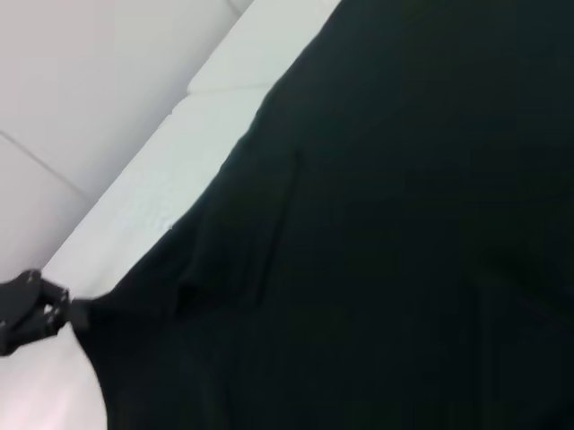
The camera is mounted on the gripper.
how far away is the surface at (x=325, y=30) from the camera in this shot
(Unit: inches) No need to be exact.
about 26 in

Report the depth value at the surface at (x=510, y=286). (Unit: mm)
about 301 mm

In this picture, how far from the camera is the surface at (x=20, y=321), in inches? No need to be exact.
about 20 in

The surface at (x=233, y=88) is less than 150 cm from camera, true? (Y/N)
Y

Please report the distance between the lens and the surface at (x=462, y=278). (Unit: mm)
about 323 mm

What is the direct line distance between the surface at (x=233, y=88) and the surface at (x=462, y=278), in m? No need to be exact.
about 0.48 m

